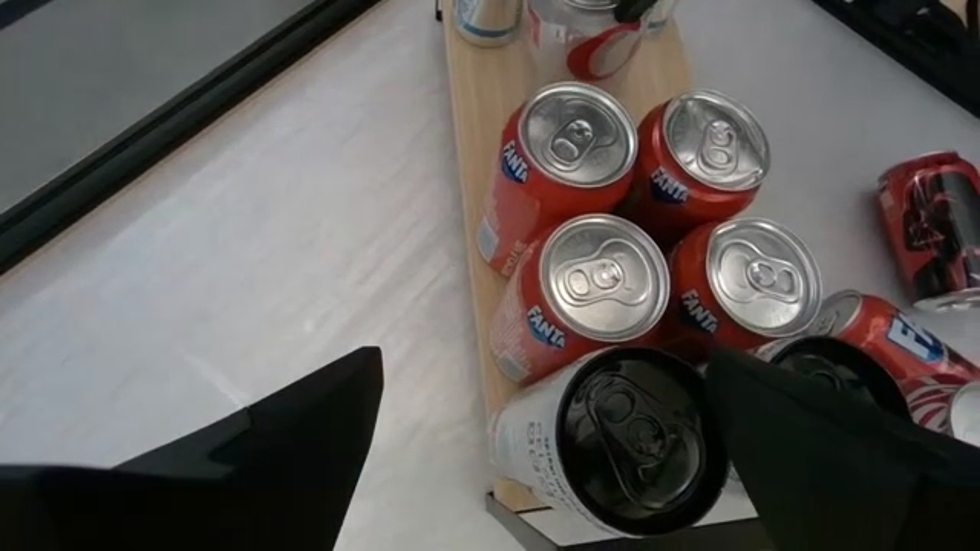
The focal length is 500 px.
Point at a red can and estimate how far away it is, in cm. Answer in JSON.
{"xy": [570, 132], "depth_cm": 21.7}
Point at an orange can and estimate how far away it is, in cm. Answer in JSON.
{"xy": [743, 265], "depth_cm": 20.9}
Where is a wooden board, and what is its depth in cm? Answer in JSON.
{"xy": [492, 75], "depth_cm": 36.8}
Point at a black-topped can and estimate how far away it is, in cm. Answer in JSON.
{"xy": [607, 435], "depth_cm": 14.7}
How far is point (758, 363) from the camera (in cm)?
9.4
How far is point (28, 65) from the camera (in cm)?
89.8
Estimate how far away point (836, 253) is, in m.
0.419
